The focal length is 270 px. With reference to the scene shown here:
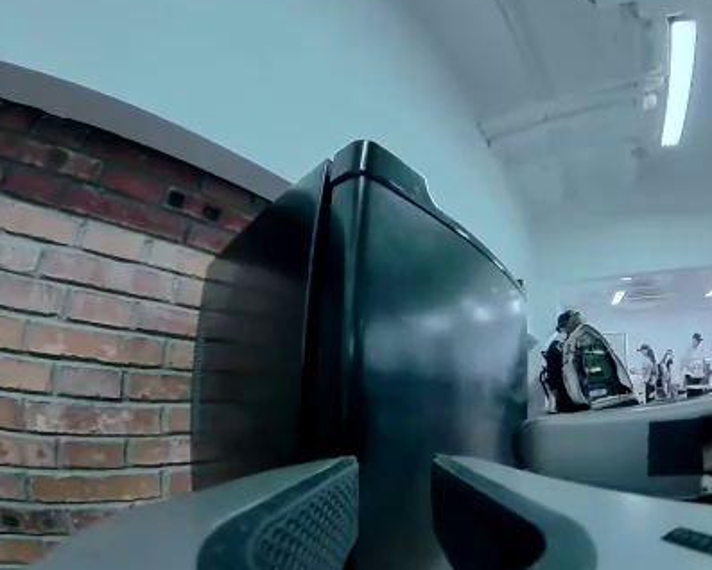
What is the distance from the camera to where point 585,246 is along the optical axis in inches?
93.48

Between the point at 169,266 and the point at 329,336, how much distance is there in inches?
18.42

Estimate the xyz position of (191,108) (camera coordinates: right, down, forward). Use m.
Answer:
(-0.285, -0.305, 0.401)

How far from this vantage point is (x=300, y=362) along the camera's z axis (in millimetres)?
161

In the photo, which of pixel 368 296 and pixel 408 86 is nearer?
pixel 368 296

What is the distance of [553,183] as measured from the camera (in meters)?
2.410

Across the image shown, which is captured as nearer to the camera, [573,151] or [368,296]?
[368,296]

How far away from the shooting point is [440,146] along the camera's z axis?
114.6 centimetres

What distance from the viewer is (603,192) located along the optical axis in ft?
7.403

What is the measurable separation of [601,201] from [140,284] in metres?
3.694

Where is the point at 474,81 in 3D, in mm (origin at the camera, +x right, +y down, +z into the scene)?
(838, -1580, 1723)

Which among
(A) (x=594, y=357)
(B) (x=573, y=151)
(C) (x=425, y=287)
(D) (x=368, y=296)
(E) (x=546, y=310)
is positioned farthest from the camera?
(E) (x=546, y=310)

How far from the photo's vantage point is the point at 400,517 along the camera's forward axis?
0.422ft

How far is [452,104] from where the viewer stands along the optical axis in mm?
1406

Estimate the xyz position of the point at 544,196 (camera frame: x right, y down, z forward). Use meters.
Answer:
(2.096, -1.077, 2.621)

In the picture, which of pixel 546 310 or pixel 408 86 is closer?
pixel 408 86

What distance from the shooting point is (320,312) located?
0.163 meters

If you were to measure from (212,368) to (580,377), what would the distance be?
146.3cm

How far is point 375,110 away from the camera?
0.805 metres

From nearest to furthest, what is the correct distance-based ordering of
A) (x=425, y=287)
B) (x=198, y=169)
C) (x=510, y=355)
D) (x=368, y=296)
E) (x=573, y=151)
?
(x=368, y=296), (x=425, y=287), (x=510, y=355), (x=198, y=169), (x=573, y=151)

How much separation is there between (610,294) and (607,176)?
2162 mm

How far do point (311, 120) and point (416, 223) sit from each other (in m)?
0.554

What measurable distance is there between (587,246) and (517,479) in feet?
11.155
